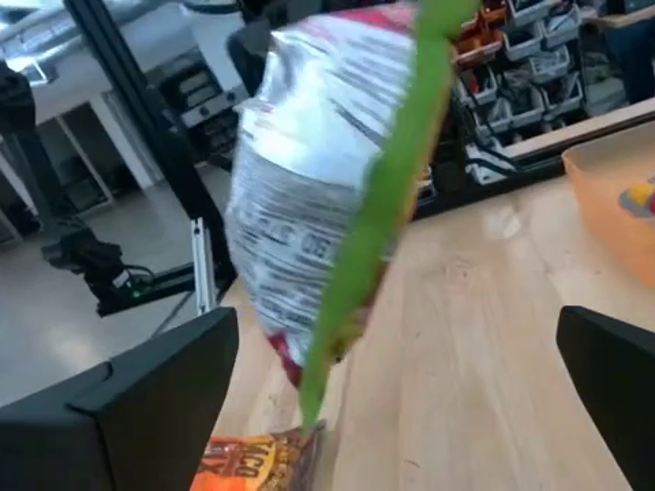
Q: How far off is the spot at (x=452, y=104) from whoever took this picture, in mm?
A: about 549 mm
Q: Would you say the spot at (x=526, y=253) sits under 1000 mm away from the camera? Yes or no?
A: yes
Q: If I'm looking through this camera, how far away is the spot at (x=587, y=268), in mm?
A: about 376 mm
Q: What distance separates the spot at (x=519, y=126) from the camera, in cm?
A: about 201.9 cm
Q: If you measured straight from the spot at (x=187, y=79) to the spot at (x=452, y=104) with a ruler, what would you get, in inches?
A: about 14.5 in
